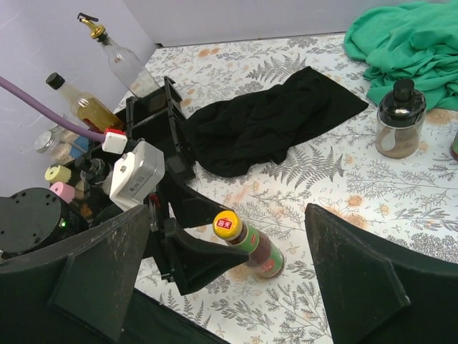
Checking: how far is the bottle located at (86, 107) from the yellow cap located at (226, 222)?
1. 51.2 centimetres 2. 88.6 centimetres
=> 1.
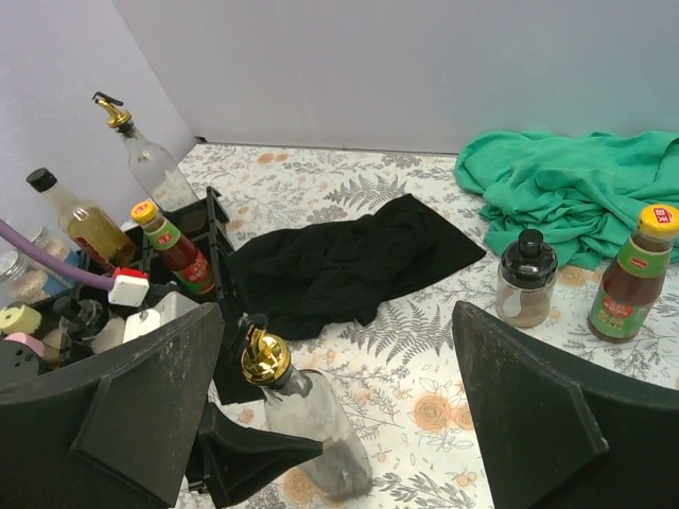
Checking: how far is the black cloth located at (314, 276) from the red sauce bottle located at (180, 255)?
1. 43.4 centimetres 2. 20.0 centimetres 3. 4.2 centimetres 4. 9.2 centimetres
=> 2.
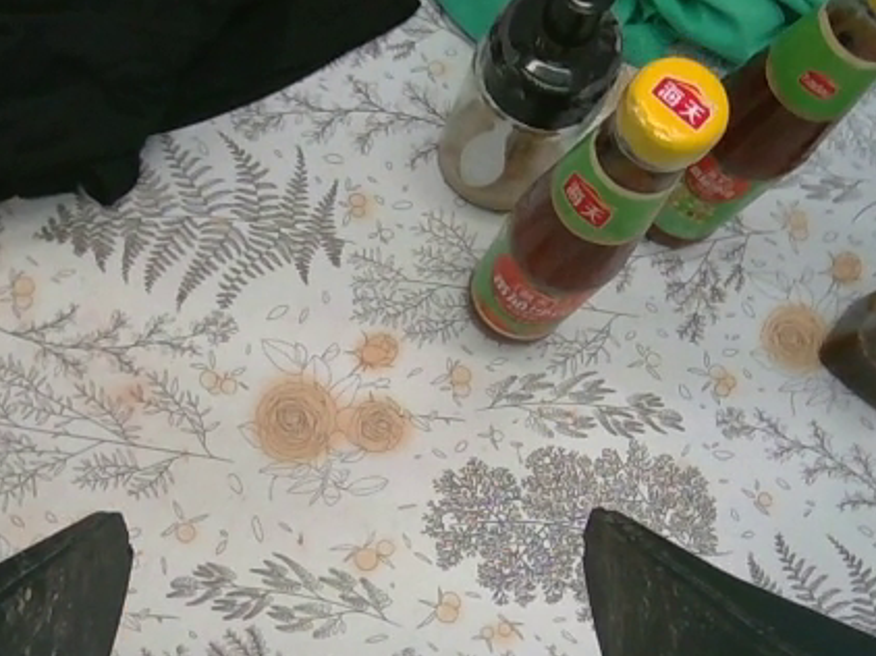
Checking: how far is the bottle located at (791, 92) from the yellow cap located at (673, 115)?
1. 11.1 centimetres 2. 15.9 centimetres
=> 1.
